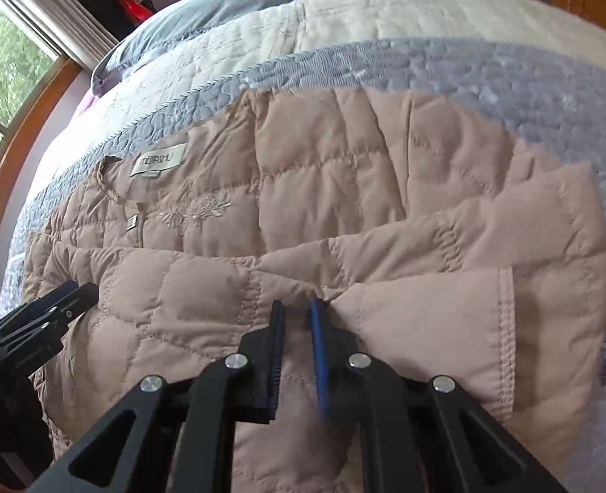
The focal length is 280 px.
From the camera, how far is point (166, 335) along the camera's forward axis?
0.396 ft

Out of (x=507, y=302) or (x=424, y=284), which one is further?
(x=424, y=284)

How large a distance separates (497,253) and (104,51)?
204.6 cm

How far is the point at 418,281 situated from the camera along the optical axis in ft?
0.328

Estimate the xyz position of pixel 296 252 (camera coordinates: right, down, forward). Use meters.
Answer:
(-0.003, 0.003, 0.123)

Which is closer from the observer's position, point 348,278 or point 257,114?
point 348,278

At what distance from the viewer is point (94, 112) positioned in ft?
1.121

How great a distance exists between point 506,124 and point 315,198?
0.381ft

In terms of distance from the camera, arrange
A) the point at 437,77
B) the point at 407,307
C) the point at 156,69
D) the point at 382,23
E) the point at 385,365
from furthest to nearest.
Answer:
the point at 156,69 → the point at 382,23 → the point at 437,77 → the point at 407,307 → the point at 385,365

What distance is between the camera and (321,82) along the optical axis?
15.7 cm

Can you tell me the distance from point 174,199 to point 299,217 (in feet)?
0.296

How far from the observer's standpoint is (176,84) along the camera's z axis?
234mm

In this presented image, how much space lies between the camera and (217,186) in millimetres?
152

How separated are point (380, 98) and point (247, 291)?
0.128 metres

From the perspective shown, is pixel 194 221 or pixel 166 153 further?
pixel 166 153

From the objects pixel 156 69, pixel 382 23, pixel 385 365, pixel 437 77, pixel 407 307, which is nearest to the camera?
pixel 385 365

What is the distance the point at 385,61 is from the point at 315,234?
13.1cm

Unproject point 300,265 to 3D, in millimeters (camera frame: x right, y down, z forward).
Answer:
(-1, 8, 121)

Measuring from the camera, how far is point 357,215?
120 mm

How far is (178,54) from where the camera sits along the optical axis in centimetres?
28.1

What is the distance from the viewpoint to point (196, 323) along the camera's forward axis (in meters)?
0.119

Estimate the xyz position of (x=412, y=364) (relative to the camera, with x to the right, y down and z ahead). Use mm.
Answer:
(39, 42, 85)

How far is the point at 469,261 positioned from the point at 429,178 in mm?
42
